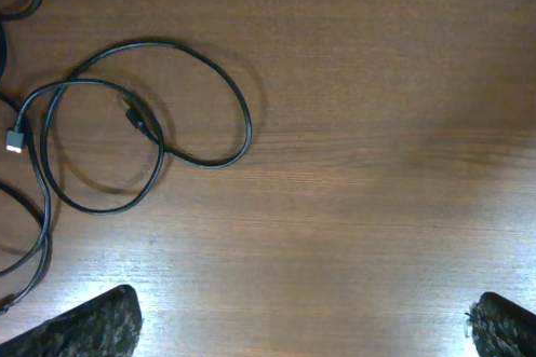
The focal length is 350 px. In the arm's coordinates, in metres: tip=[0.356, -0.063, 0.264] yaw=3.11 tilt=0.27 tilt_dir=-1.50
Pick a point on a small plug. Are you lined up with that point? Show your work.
Small plug: pixel (14, 135)
Where the gripper would land: (320, 167)
Offset right in the picture ≈ -0.316 m
Offset up in the picture ≈ 0.030 m
Picture right, in the arm's axes = (cos(yaw), sin(yaw)) = (cos(3.11), sin(3.11)) = (-1.000, 0.032)
Picture up, in the arm's axes = (-sin(yaw), cos(yaw)) = (-0.032, -1.000)
Move = offset right × picture right + offset up × picture up = -0.316 × (-1.000, 0.032) + 0.030 × (-0.032, -1.000) = (0.315, -0.040) m
Goal = tip + move = (0.356, -0.063) + (0.315, -0.040) = (0.671, -0.103) m
Distance to move = √(0.315² + (-0.040)²) = 0.318 m
Lined up (within 0.02 m)? 0.318 ≥ 0.02, so no
